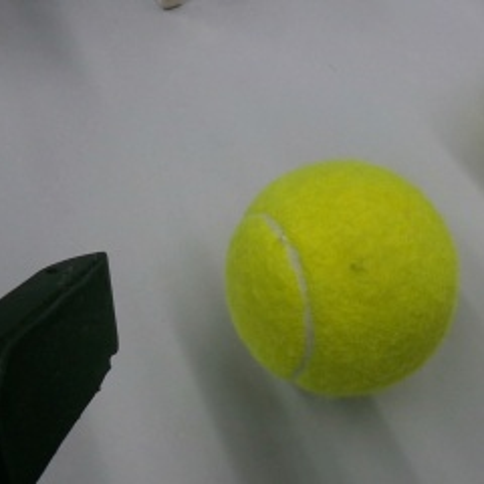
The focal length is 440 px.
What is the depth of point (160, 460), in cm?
13.7
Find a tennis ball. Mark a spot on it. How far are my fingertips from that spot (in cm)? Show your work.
Where the fingertips would meet: at (324, 267), depth ≈ 11.2 cm
Tennis ball: at (341, 261), depth ≈ 9.8 cm
Forward = object depth − fingertip depth = 9.8 − 11.2 = -1.4 cm
Right of the fingertips ≈ 0.3 cm
Down from the fingertips ≈ -0.2 cm
Total distance = √(forward² + right² + down²) = √((-1.4)² + 0.3² + (-0.2)²) = 1.4 cm
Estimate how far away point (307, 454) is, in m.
0.138
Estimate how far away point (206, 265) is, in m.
0.167
